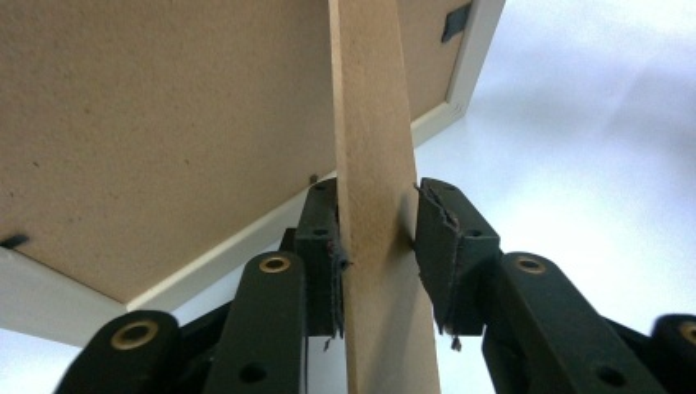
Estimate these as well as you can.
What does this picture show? A black gripper has its jaws around a brown board strip in front of what looks like the back of a pale-edged picture frame, on a bright whitish surface.
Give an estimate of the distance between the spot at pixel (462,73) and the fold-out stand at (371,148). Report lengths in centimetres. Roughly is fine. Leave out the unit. 15
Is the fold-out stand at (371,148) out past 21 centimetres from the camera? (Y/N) N
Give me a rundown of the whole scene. A black two-finger gripper reaches in from the bottom with its worn pads on either side of a flat brown fibreboard strip. Behind the strip is a brown board with a pale frame and dark tabs at its edge, which looks like the back of a picture frame. The surface around it is plain and whitish-blue.
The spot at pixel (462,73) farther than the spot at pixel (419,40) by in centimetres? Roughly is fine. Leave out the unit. 4
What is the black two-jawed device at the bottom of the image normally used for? Gripping and holding objects
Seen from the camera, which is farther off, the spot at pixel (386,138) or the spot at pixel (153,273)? spot at pixel (153,273)
